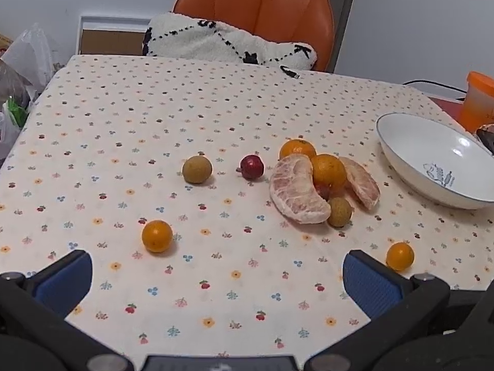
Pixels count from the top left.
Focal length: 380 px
Operator: What's farther from the viewpoint: the large peeled pomelo segment at pixel (293, 191) or the white fleece blanket at pixel (173, 34)?
A) the white fleece blanket B) the large peeled pomelo segment
Robot: A)
Operator: Jaw opening for the large peeled pomelo segment at pixel (293, 191)?
A) 4.0 centimeters B) 7.0 centimeters
Robot: A)
Operator: What's the distance between the white fleece blanket at pixel (173, 34) and the large peeled pomelo segment at pixel (293, 191)?
A) 47.6 centimeters B) 77.0 centimeters C) 124.5 centimeters
Robot: B)
Operator: What distance is the orange cup at pixel (486, 99) from the camera at?
A) 41.4 centimeters B) 28.9 centimeters C) 59.1 centimeters D) 84.5 centimeters
Robot: C)
